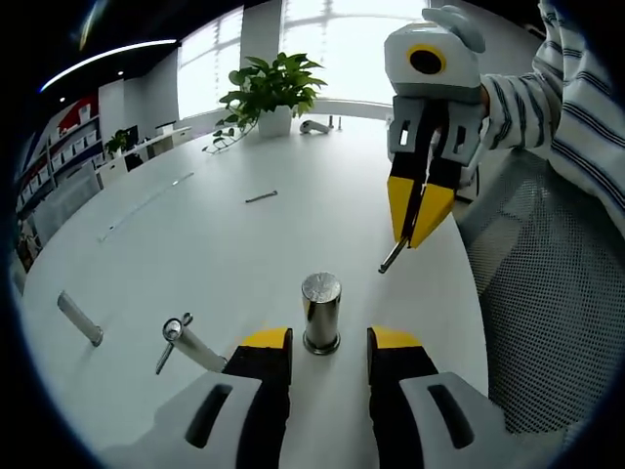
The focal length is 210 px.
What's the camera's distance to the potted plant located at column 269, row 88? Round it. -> 22 inches
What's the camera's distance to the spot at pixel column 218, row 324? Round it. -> 6 inches
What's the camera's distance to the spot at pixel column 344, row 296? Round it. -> 7 inches
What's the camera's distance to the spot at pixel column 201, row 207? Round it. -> 11 inches
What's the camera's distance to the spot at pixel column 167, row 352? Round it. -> 3 inches
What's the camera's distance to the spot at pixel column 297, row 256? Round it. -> 8 inches
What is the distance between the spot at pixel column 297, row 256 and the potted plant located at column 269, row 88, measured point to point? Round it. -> 26 inches
